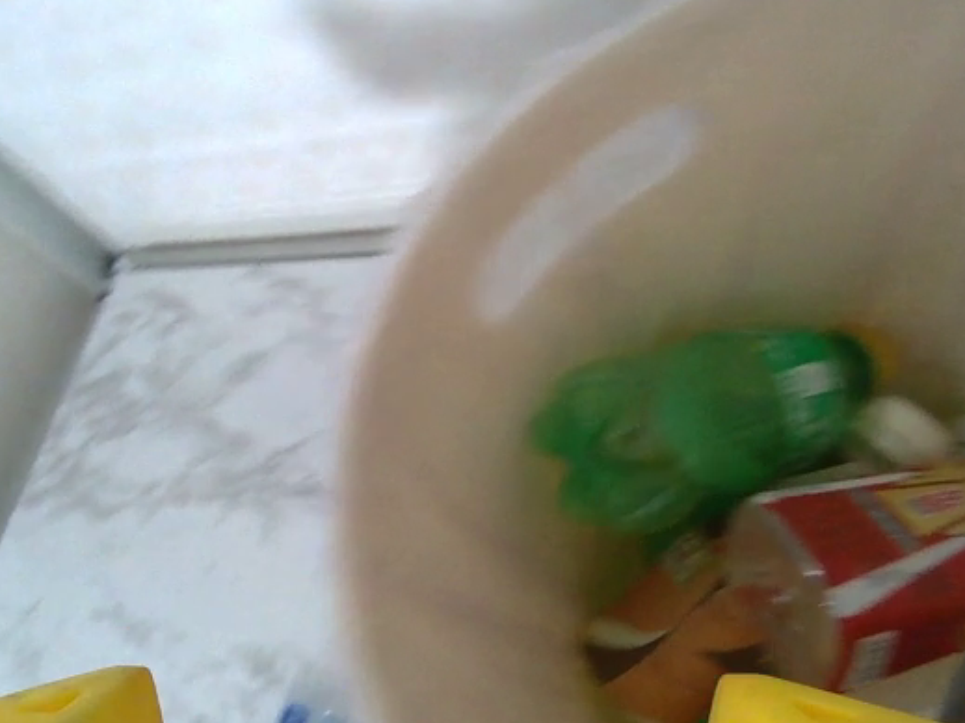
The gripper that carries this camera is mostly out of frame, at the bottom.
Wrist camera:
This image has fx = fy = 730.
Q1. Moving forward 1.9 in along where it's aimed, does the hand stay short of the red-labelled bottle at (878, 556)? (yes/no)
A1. Yes

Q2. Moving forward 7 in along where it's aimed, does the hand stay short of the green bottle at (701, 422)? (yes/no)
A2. No

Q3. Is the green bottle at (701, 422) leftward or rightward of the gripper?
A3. Right

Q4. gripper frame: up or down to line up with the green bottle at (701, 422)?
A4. Down

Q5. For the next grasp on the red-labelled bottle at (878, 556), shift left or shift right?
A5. Right

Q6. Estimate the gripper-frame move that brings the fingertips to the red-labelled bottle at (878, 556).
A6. Right 5.0 in, down 1.9 in, forward 4.2 in

